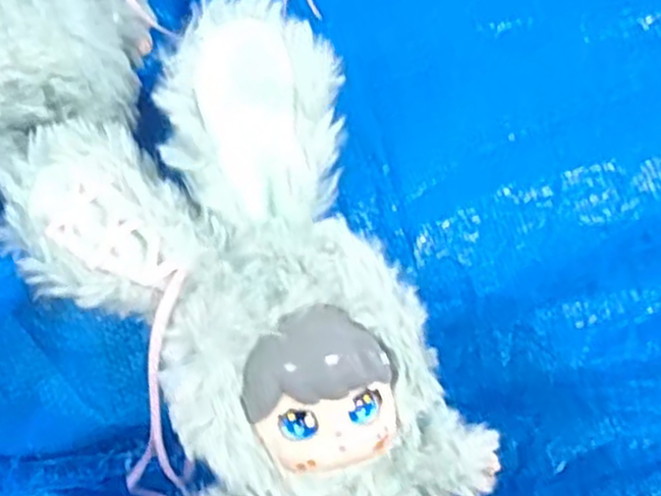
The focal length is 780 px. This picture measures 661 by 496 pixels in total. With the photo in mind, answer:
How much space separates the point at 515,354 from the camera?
1.335 feet

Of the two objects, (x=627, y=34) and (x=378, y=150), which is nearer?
(x=378, y=150)

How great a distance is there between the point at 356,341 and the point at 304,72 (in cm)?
9.9

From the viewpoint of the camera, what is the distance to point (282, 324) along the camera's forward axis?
0.256 metres

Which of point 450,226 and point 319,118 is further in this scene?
point 450,226

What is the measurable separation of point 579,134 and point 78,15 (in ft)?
0.712

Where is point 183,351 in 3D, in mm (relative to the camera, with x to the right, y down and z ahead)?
(-49, 35, 254)

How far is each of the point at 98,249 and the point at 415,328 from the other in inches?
4.69

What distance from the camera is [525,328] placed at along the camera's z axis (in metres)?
0.406

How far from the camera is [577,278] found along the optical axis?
36.5cm

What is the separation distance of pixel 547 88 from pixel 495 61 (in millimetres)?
26

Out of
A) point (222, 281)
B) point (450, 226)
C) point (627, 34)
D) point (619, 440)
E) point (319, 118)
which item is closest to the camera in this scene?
point (222, 281)

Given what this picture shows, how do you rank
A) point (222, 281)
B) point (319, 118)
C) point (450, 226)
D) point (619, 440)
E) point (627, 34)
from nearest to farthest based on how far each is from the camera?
point (222, 281)
point (319, 118)
point (450, 226)
point (627, 34)
point (619, 440)

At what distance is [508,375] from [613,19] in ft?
0.579

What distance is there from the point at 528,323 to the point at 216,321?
20.5 cm

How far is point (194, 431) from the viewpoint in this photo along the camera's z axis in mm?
261

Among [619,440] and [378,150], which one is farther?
[619,440]

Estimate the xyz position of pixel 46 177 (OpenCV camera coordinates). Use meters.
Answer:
(-0.107, -0.027, 0.280)

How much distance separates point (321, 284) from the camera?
257 millimetres

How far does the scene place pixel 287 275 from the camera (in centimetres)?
25.1

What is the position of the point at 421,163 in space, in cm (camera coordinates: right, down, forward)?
(3.7, -3.6, 34.6)

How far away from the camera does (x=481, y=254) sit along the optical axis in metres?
0.341

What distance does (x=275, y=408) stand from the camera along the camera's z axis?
10.07 inches
